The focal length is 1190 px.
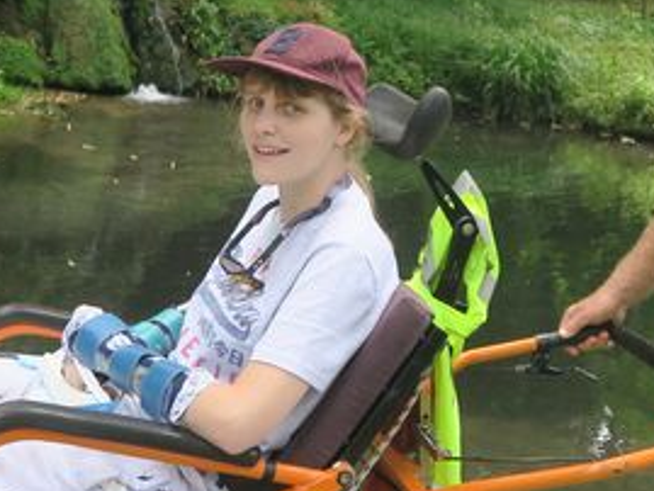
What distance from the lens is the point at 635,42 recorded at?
23113mm

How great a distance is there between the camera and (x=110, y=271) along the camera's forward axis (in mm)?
9004

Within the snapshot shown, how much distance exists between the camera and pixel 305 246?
2.42 m

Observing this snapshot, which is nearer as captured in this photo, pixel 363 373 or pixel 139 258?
pixel 363 373

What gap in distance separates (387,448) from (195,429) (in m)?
0.66

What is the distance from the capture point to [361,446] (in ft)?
7.73

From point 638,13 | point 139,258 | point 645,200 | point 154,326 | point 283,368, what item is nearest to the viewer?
point 283,368

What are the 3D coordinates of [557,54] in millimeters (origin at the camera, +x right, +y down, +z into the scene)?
(3716, -3066, 18791)

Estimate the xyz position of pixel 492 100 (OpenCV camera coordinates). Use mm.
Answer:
(2614, -2284, 18619)

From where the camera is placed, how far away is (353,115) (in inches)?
97.9

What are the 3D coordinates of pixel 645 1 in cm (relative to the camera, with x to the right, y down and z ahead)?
(704, -539, 2554)

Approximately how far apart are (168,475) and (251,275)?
1.40ft

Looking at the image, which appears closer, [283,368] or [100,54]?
[283,368]

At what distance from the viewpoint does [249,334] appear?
247 centimetres

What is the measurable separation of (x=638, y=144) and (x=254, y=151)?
51.4 ft

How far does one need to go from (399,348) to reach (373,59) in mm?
17969

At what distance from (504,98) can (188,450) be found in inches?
667

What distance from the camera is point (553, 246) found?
10.8 metres

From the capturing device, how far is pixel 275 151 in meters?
2.46

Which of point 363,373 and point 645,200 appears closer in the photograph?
point 363,373

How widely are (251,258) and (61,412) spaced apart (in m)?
0.63

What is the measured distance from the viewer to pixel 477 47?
1927 centimetres

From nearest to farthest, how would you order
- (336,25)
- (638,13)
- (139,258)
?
(139,258) → (336,25) → (638,13)
